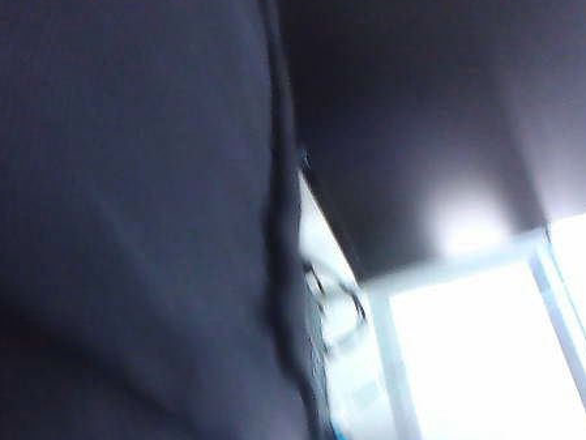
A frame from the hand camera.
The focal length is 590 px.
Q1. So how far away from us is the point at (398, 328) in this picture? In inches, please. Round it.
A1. around 37 inches

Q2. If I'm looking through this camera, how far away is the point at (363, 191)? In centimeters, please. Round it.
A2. around 62 centimeters

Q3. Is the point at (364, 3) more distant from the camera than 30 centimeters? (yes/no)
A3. yes

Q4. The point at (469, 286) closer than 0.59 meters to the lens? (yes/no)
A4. no

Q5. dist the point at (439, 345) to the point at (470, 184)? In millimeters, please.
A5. around 361 millimeters

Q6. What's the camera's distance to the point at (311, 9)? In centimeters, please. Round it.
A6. around 45 centimeters

